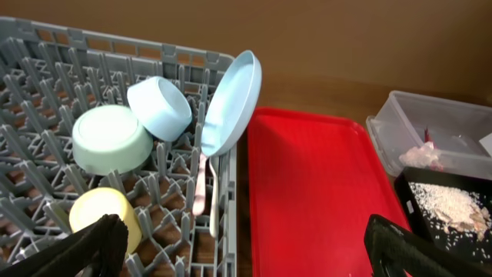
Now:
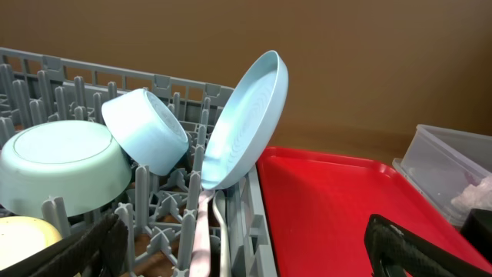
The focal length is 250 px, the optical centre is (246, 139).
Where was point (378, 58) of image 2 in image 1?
[374, 17]
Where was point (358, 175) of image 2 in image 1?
[331, 132]
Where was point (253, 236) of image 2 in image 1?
[229, 191]
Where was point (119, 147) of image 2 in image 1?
[143, 127]
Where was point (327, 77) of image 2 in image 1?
[322, 35]
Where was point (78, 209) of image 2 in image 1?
[125, 169]
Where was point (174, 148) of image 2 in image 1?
[180, 124]
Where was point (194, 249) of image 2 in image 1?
[195, 194]
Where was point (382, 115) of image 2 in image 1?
[373, 69]
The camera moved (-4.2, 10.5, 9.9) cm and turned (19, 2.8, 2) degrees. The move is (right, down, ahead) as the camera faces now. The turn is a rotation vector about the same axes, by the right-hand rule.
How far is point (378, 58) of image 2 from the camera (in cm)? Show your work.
Same point in image 1: (374, 17)
Lens distortion: small
With the camera's turn undone = (374, 17) rotated by (-19, -2.8, -2) degrees = (345, 106)
Disparity in y = 106 - 58 = 48 px
Pixels from centre = 106 - 139 = -33 px
Depth = (focal length · move down - pixels from centre · move ahead) / disparity = (250 · 10.5 - (-33) · 9.9) / 48 = (2625 - (-326.7)) / 48 = 2951.7 / 48 = 61.5 cm
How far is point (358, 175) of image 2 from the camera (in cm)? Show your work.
Same point in image 1: (331, 132)
Lens distortion: small
With the camera's turn undone = (331, 132) rotated by (-19, -2.8, -2) degrees = (322, 214)
Disparity in y = 214 - 175 = 39 px
Pixels from centre = 214 - 139 = 75 px
Depth = (focal length · move down - pixels from centre · move ahead) / disparity = (250 · 10.5 - 75 · 9.9) / 39 = (2625 - 742.5) / 39 = 1882.5 / 39 = 48.3 cm
